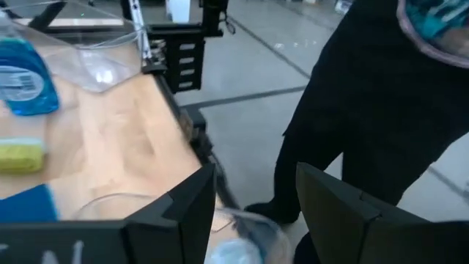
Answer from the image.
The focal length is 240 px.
Q1. Tell me which is closer to the gripper: the bottle seen at column 28, row 94 or the sponge seen at column 22, row 150. Reply in plain English.
A1. Pretty sure it's the sponge.

